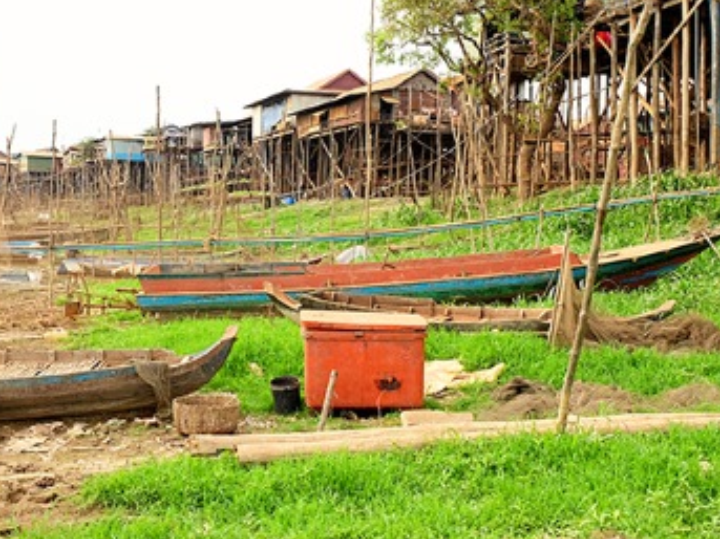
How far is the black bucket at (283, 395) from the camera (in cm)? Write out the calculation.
Edge pixels: (285, 375), (285, 415)
Physical span ≈ 38.6 cm
Span in the image = 415 - 375 = 40 px
Focal length ≈ 840 px
Depth = focal length · physical span / span in the image = 840 · 38.6 / 40 = 810.6 cm
